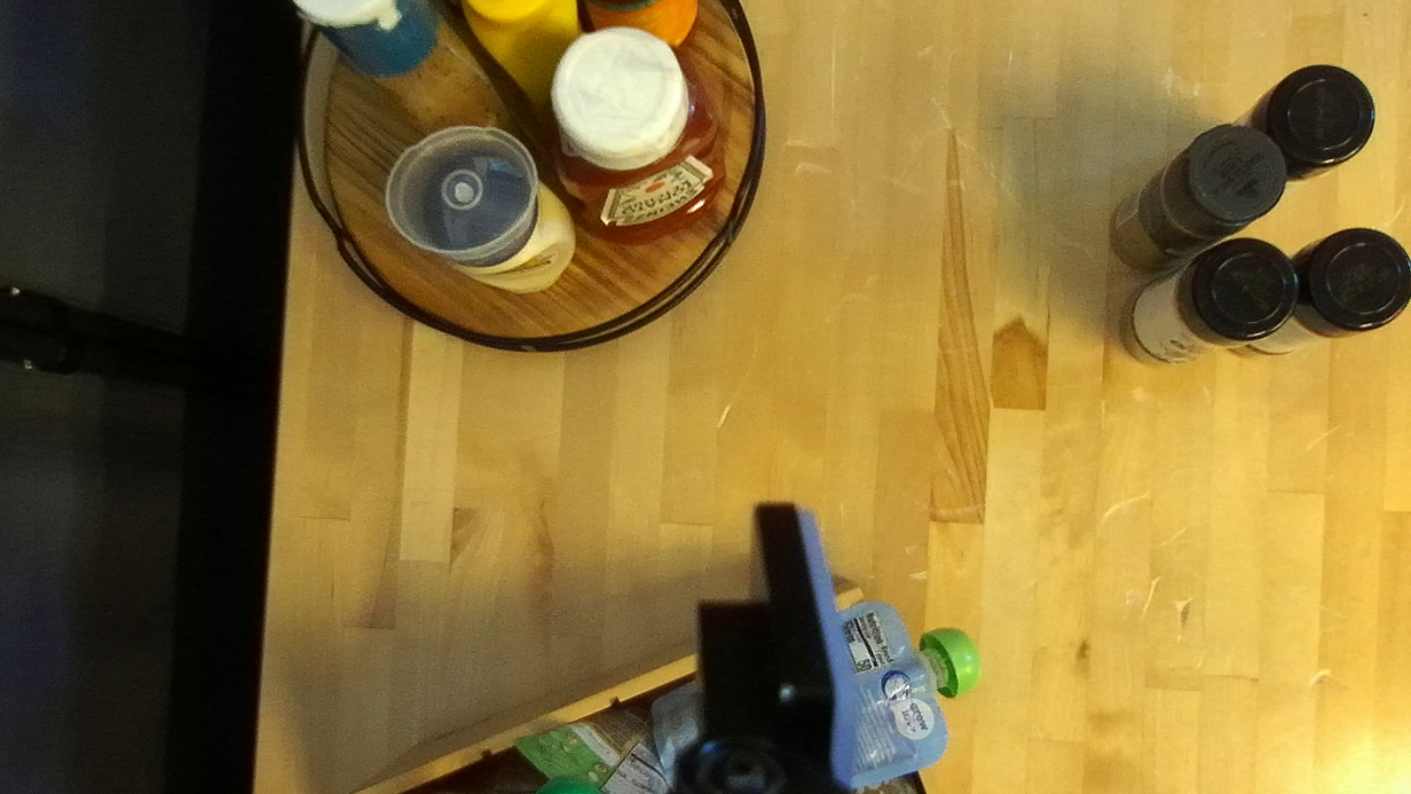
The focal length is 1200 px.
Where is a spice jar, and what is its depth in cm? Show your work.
Position in the image: (1219, 300)
Edges: (1194, 256), (1224, 346)
Apparent size = √((1224 − 1194)² + (346 − 256)²) = 95 px
True size ≈ 4.1 cm
Depth = focal length × true size ÷ apparent size = 1200 × 4.1 ÷ 95 = 51.8 cm
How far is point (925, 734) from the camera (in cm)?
51.8
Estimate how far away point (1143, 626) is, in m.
0.618
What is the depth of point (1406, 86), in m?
0.614
